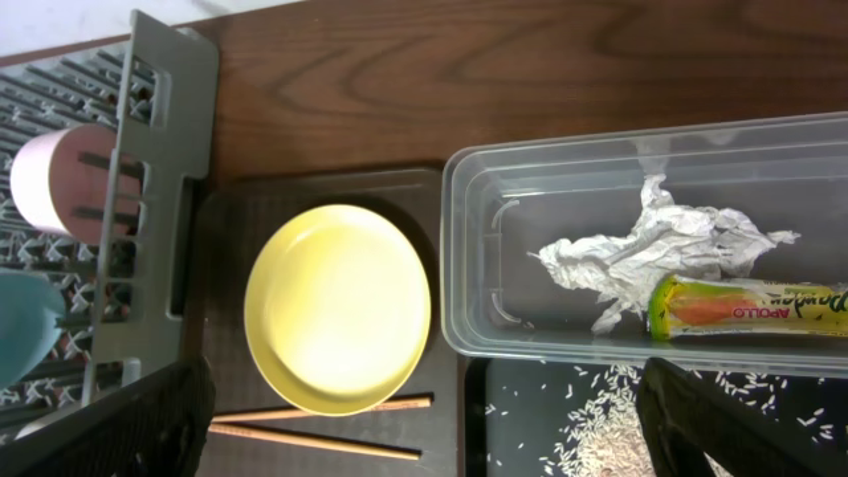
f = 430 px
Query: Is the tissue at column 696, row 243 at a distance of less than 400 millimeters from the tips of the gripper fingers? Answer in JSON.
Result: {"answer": true}
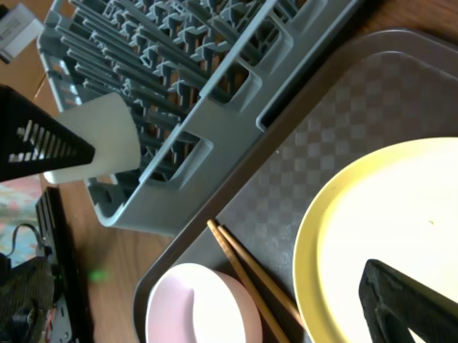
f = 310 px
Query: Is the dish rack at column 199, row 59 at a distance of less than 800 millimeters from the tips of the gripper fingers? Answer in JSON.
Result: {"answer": true}
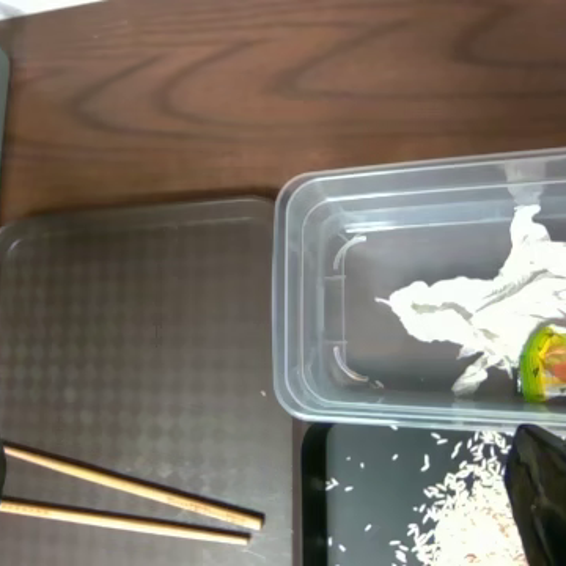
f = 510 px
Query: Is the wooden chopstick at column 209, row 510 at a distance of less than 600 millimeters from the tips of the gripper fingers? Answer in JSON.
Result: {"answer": true}
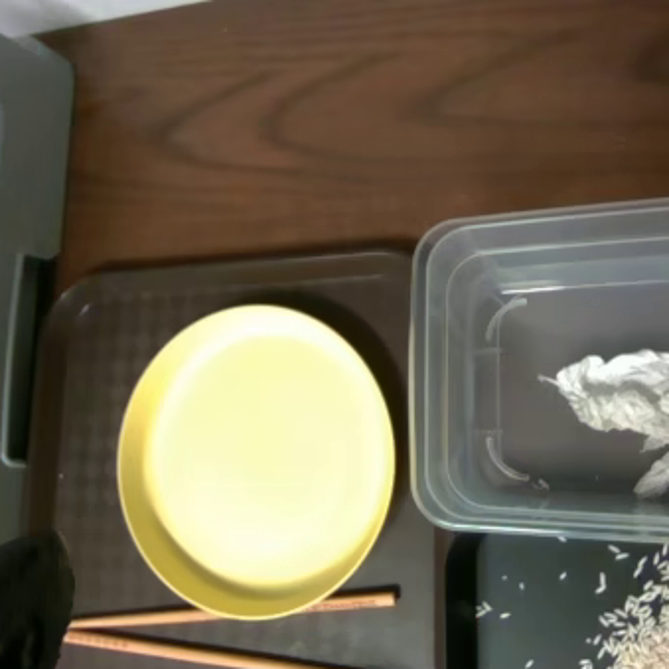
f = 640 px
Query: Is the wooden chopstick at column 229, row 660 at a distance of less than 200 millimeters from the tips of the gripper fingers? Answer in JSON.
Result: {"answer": false}
